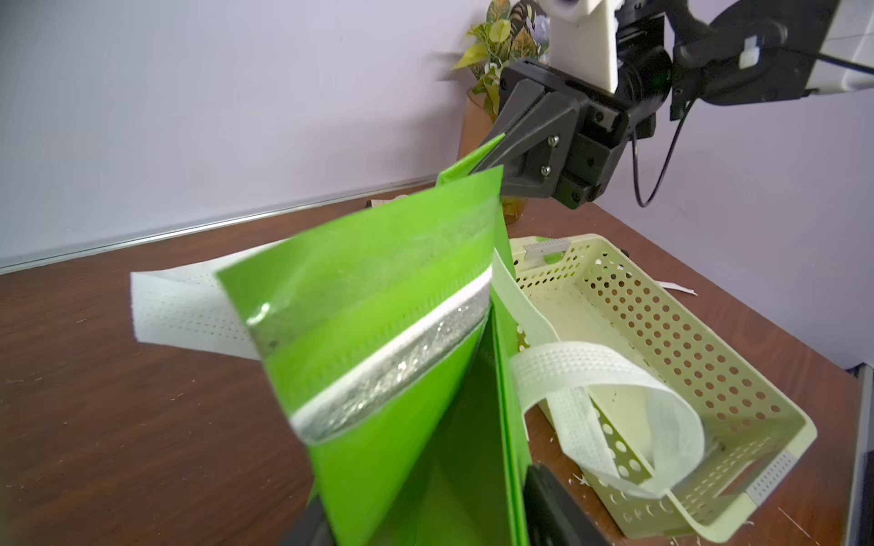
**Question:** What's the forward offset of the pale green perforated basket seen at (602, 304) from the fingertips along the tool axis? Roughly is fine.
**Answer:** 33 centimetres

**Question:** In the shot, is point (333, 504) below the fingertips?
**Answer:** yes

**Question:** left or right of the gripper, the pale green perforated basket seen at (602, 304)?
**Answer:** right

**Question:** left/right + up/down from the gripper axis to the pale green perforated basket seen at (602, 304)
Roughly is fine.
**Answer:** right by 24 centimetres; down by 13 centimetres

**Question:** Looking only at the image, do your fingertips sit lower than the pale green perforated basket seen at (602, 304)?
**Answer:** yes

